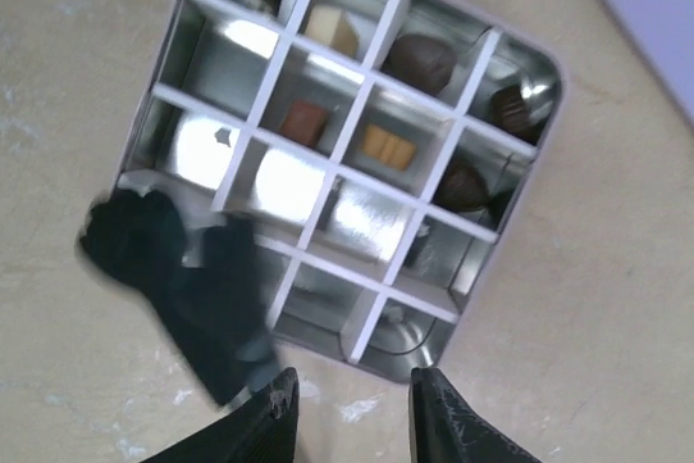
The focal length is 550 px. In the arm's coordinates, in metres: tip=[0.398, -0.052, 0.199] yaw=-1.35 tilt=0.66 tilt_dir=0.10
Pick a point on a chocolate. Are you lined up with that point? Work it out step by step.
Chocolate: pixel (305, 119)
Where the gripper would land if lowered vertically: (354, 290)
Offset right in the image ~ -0.022 m
Offset up in the image ~ 0.083 m
Image right, in the arm's axes = (cos(yaw), sin(yaw)) = (cos(-1.35), sin(-1.35)) = (0.219, -0.976)
Image up, in the arm's axes = (-sin(yaw), cos(yaw)) = (0.976, 0.219)
Move = offset right * image right + offset up * image up = -0.022 * (0.219, -0.976) + 0.083 * (0.976, 0.219) = (0.076, 0.040) m
New position = tip + move = (0.398, -0.052) + (0.076, 0.040) = (0.474, -0.012) m
Distance to move = sqrt(0.076**2 + 0.040**2) = 0.086 m
Lined up (within 0.02 m)? 0.086 >= 0.02, so no
